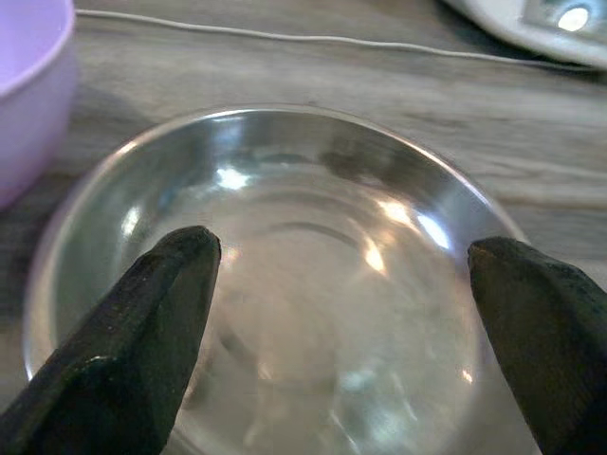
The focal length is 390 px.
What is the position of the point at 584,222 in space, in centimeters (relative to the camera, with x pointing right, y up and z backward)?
(15.3, -0.1, -20.9)

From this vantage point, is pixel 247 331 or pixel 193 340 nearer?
pixel 193 340

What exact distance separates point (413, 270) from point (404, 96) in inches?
5.65

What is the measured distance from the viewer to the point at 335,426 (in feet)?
0.404

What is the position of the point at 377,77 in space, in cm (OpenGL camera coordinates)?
(5.0, 10.1, -26.9)

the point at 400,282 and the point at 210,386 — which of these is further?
the point at 400,282

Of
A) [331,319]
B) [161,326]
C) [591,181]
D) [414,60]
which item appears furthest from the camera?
[414,60]

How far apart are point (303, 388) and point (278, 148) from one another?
0.103 metres

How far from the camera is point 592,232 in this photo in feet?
0.673

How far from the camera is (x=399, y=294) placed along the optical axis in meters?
0.157

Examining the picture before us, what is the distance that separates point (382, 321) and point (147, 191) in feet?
0.343

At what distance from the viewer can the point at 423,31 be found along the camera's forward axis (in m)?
0.339

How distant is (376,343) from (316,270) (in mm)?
37

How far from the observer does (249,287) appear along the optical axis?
0.483ft

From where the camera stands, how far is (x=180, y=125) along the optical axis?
0.153m

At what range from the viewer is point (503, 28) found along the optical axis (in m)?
0.318

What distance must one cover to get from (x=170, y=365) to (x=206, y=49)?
226mm

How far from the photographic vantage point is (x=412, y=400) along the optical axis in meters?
0.130

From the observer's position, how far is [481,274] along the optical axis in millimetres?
95

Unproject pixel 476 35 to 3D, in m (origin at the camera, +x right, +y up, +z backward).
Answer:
(0.161, 0.174, -0.359)

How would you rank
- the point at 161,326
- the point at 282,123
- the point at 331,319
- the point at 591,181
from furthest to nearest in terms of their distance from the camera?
1. the point at 591,181
2. the point at 282,123
3. the point at 331,319
4. the point at 161,326

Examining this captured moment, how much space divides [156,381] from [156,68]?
7.99 inches

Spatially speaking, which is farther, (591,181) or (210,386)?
(591,181)
